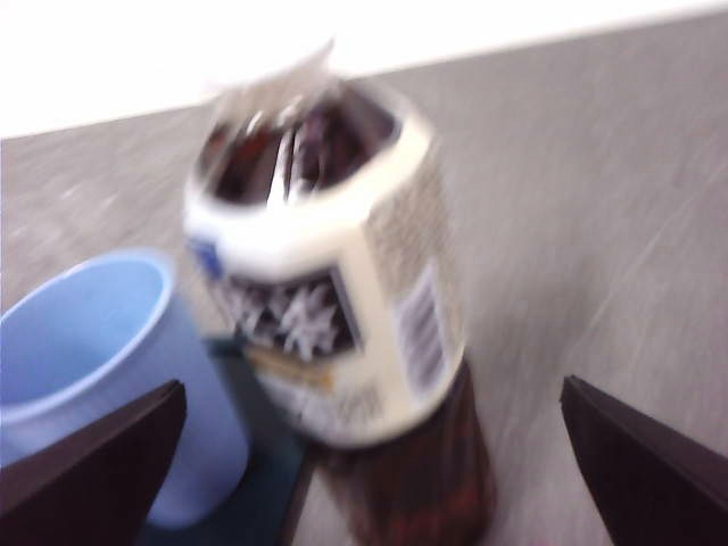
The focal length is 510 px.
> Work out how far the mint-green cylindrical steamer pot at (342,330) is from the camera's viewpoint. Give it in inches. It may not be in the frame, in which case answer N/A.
N/A
